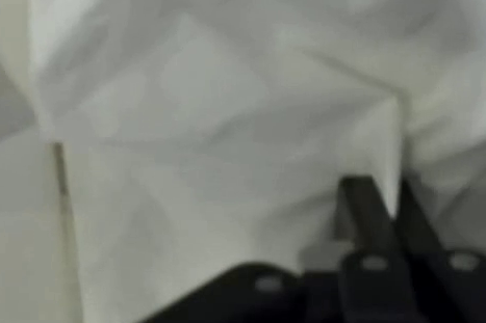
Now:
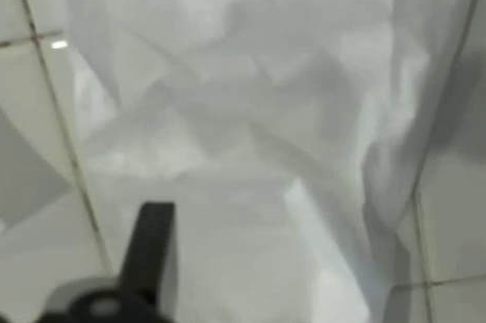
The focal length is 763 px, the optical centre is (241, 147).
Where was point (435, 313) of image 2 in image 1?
out of view
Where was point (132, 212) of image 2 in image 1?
[126, 173]
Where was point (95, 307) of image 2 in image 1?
on the gripper
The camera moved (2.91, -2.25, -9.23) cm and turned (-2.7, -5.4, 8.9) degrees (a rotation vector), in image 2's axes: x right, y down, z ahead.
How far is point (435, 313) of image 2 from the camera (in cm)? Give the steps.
In image 1: out of view, so can't triangulate
Depth by eye ≈ 27.4 cm
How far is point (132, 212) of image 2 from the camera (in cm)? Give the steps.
In image 1: (126, 173)
Lens distortion: small
Corrected for the turn = (126, 173) rotated by (2.7, 5.4, -8.9) degrees = (201, 149)
Parallax in x = 201 - 132 = 69 px
Pixels from centre = 201 - 241 = -40 px
Depth = (focal length · move right - pixels from centre · move ahead) / parallax = (763 · 2.91 - (-40) · (-9.23)) / 69 = (2220.33 - 369.2) / 69 = 1851.13 / 69 = 26.8 cm
